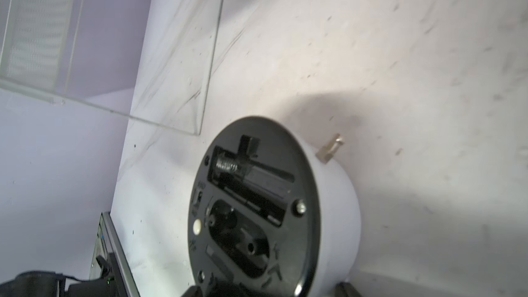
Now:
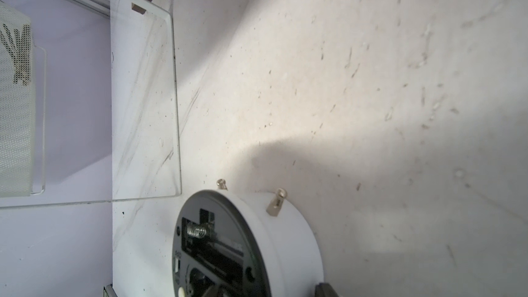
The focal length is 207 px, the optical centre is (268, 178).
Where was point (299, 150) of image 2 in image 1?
[341, 106]
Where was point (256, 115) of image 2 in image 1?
[301, 63]
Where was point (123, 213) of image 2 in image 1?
[134, 146]
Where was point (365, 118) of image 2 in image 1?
[429, 80]
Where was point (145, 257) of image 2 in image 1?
[149, 191]
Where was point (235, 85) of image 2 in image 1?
[285, 29]
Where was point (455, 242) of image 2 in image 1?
[493, 224]
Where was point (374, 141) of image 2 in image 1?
[431, 106]
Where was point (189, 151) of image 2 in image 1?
[217, 92]
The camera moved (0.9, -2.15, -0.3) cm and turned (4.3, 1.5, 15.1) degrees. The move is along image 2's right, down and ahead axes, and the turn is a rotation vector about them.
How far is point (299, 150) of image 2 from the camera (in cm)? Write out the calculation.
Match in image 1: (341, 106)
Lens distortion: small
Corrected for the turn = (341, 106) rotated by (-4.3, -1.5, -15.1) degrees = (315, 108)
Parallax in y = 108 - 150 = -42 px
Pixels from centre = 108 - 178 = -70 px
Depth = (focal length * move down - pixels from centre * move ahead) / parallax = (207 * (-2.15) - (-70) * (-0.3)) / (-42) = (-445.05 - 21) / (-42) = -466.05 / (-42) = 11.1 cm
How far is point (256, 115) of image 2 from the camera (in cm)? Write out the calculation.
Match in image 1: (301, 63)
Lens distortion: small, but non-square pixels can throw off triangulation
Depth: about 14.1 cm
